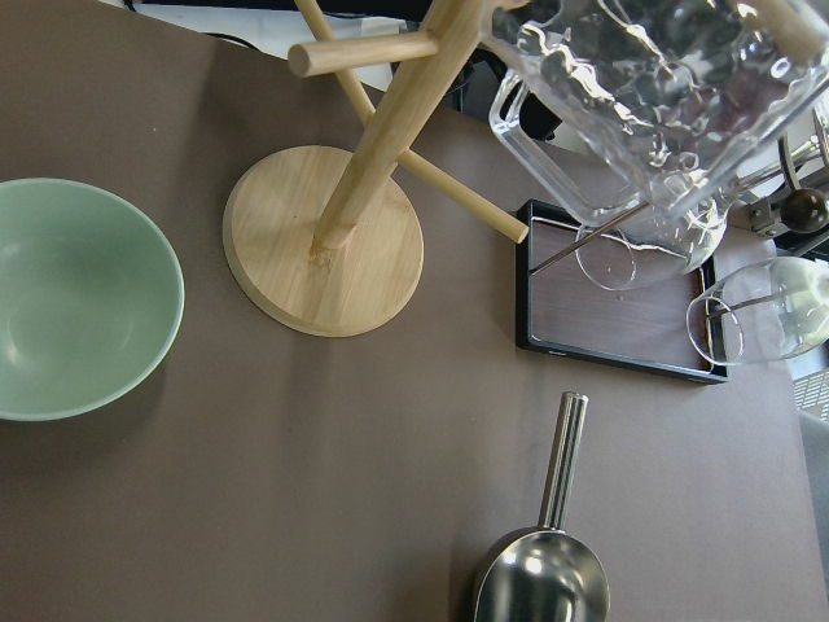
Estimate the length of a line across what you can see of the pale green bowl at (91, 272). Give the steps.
Physical size ≈ 12.6 cm
Edge pixels: (91, 187), (91, 408)
Size in pixels = 408 − 187 = 221 px
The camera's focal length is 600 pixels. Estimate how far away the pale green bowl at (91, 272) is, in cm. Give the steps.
Depth = focal length × physical size / size in pixels = 600 × 12.6 / 221 = 34.2 cm
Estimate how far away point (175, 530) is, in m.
0.353
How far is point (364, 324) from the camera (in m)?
0.430
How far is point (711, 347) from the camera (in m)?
0.553
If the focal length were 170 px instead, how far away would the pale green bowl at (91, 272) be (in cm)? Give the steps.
Depth = focal length × physical size / size in pixels = 170 × 12.6 / 221 = 9.7 cm
